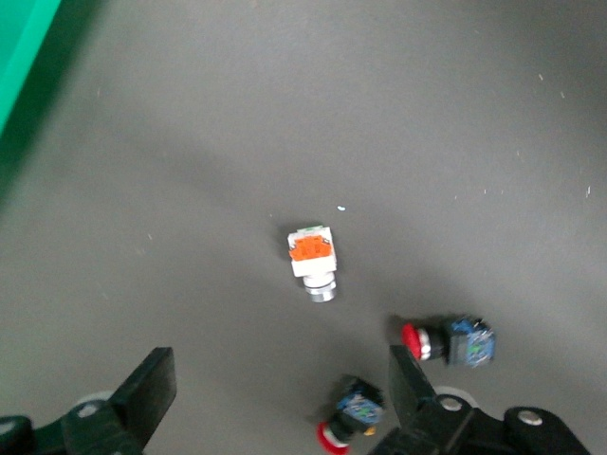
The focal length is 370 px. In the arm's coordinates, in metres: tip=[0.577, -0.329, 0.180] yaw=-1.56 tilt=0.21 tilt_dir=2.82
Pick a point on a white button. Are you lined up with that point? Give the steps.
White button: pixel (315, 261)
Going straight down, the gripper lands at: (306, 252)
Gap right in the picture ~ 0.007 m
Gap up in the picture ~ -0.008 m
Picture right, in the arm's axes = (cos(yaw), sin(yaw)) = (cos(-1.56), sin(-1.56)) = (0.011, -1.000)
Picture up, in the arm's axes = (-sin(yaw), cos(yaw)) = (1.000, 0.011)
Move = gap right * picture right + gap up * picture up = 0.007 * (0.011, -1.000) + (-0.008) * (1.000, 0.011) = (-0.008, -0.007) m
Goal = tip + move = (0.577, -0.329) + (-0.008, -0.007) = (0.569, -0.336) m
Length of the move = sqrt((-0.008)**2 + (-0.007)**2) = 0.011 m
Lined up (within 0.02 m)? 0.011 < 0.02, so yes
